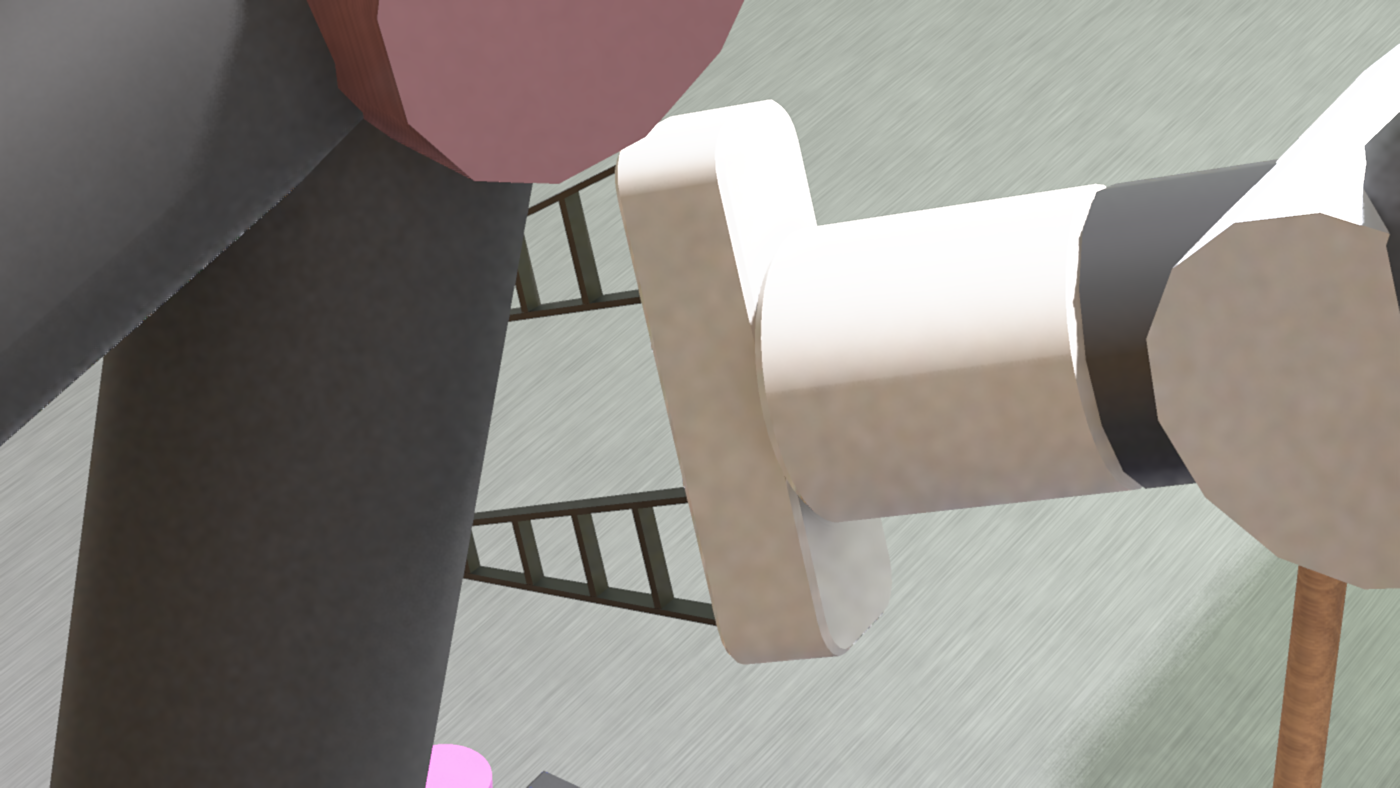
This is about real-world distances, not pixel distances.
The vector from the spot at pixel (1143, 221) to the spot at pixel (469, 763) has a length of 13.7 in.
The spot at pixel (634, 499) is at a depth of 31.1 in.
In this image, the depth of the spot at pixel (1020, 717) is roughly 82.8 in.
The camera is separated from the spot at pixel (1143, 221) by 27.6 in.
From the lens, the spot at pixel (432, 414) is about 22.0 in away.
